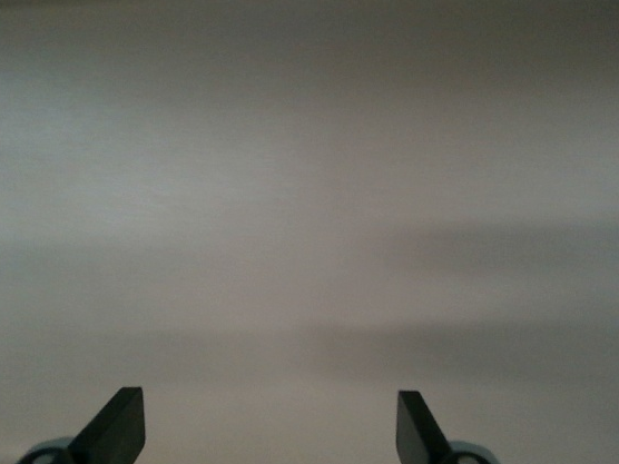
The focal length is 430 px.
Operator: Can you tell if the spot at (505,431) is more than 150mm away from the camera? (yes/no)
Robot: yes
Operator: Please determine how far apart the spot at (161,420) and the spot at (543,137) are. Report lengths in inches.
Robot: around 13.3in
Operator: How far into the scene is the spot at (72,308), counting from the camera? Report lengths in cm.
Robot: around 32.3cm
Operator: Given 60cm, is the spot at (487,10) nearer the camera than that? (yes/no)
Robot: yes
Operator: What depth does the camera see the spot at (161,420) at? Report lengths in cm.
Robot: around 32.2cm
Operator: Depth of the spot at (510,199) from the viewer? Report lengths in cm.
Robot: around 28.5cm
